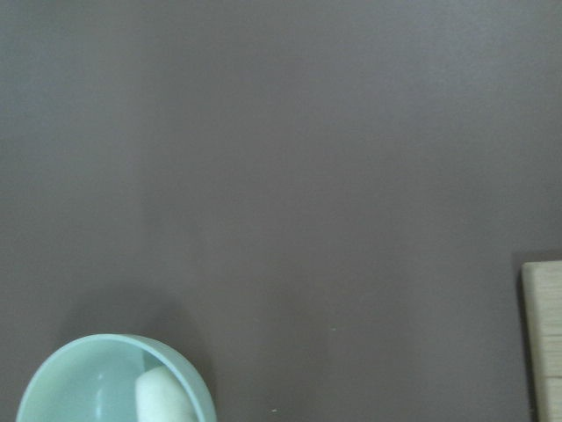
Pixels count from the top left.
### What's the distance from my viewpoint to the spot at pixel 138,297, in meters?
about 0.307 m

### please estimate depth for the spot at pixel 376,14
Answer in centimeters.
about 28.9 cm

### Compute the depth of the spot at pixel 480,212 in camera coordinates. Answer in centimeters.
about 26.1 cm

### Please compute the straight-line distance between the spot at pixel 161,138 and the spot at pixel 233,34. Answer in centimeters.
about 9.7 cm

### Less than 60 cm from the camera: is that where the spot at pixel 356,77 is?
yes

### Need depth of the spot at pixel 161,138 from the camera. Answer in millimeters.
about 317 mm

